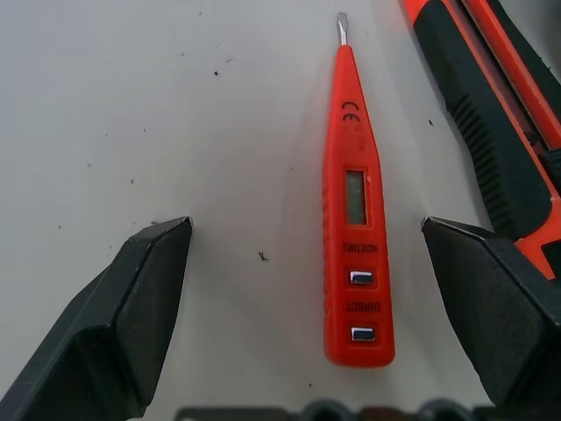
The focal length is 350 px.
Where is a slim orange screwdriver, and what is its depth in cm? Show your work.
Pixel: (357, 300)
Opposite edges: (322, 190), (381, 189)
Apparent size = sqrt((381 - 322)**2 + (190 - 189)**2) = 59 px
Real size ~ 1.6 cm
Depth = focal length * real size / apparent size = 350 * 1.6 / 59 = 9.5 cm
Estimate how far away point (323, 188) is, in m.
0.10
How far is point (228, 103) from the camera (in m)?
0.11
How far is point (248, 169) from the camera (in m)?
0.10
